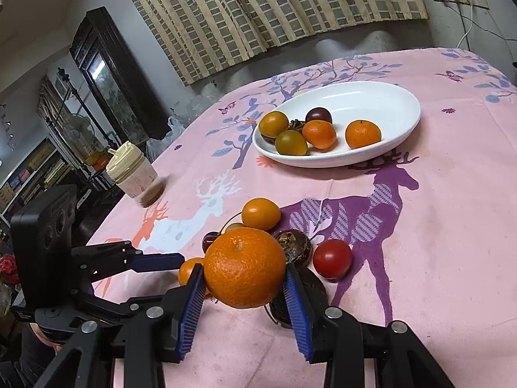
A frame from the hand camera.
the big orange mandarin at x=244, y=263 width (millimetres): 40
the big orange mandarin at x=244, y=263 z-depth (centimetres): 11
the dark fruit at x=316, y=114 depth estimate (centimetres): 28
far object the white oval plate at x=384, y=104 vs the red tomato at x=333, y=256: white oval plate
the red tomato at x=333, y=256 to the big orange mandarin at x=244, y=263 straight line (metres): 0.08
